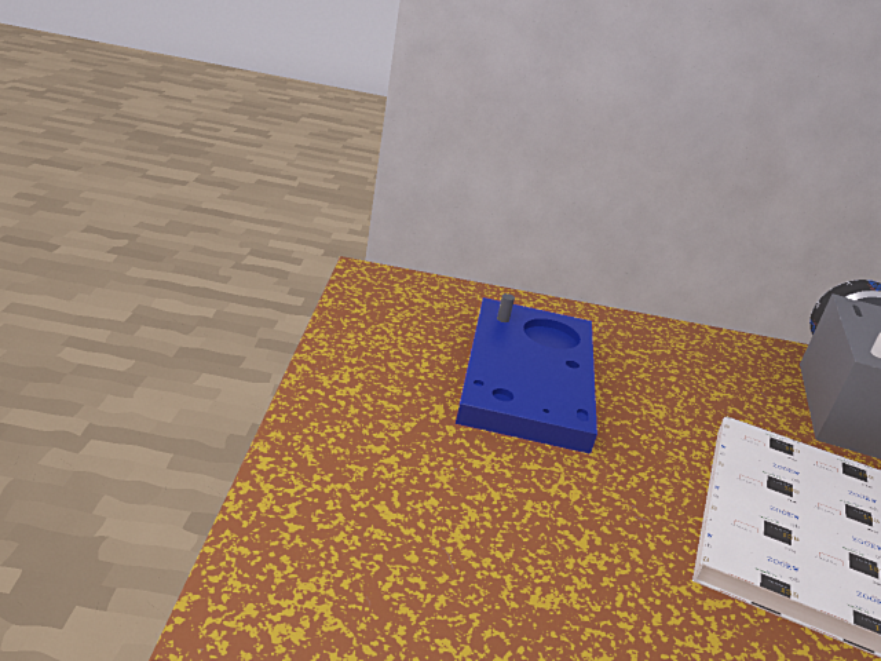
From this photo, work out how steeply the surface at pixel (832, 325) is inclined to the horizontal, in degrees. 90 degrees.
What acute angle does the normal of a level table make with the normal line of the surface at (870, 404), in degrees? 90 degrees.
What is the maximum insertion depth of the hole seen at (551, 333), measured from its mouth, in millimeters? 8 mm.
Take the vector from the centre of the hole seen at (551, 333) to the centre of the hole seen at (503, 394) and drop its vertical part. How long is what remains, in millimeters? 122 mm.
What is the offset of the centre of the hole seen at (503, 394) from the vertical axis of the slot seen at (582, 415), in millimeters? 63 mm.
